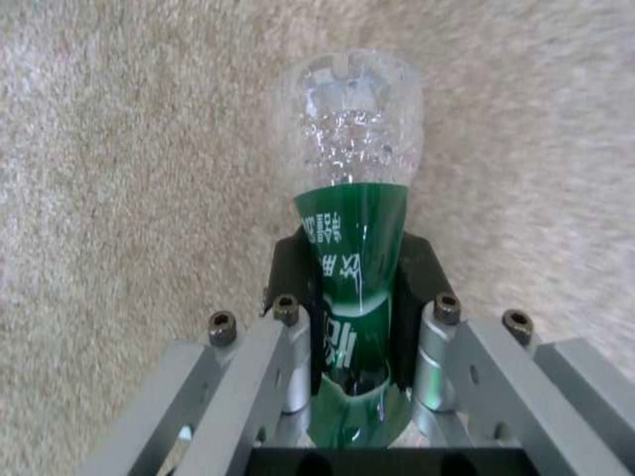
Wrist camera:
the spot at (137, 186) z-depth - 18.1 centimetres.
depth at the spot at (507, 72) - 14.5 centimetres.
the spot at (28, 202)/the spot at (303, 385) closer to camera - The spot at (303, 385).
3D dist the spot at (303, 385) to the spot at (507, 72) - 13.7 centimetres.
the spot at (57, 184) depth (from camera) - 18.9 centimetres.
camera range to the spot at (115, 389) - 19.1 centimetres.
